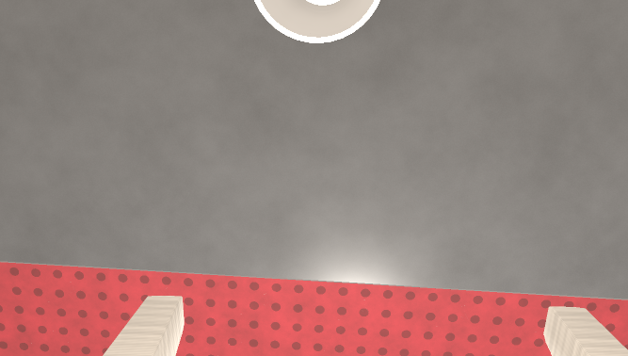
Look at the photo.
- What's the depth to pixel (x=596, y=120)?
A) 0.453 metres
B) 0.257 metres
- A) 0.453 metres
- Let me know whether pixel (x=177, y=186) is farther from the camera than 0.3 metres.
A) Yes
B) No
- A) Yes
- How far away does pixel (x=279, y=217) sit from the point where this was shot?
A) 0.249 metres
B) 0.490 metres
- B) 0.490 metres
